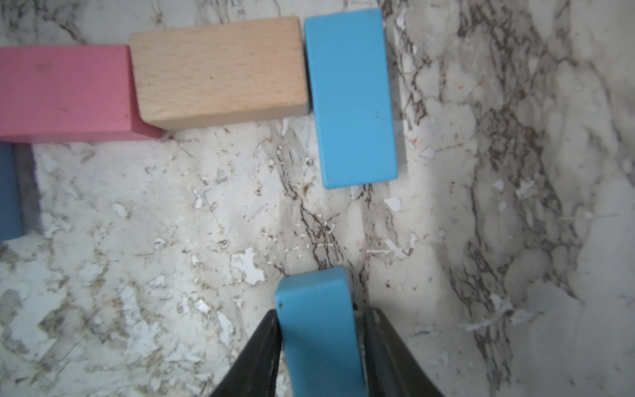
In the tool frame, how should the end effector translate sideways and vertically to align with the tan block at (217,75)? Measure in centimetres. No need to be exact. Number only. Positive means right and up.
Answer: [-4, 9]
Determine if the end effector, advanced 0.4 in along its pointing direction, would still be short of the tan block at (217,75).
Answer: Yes
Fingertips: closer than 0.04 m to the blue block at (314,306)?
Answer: Yes
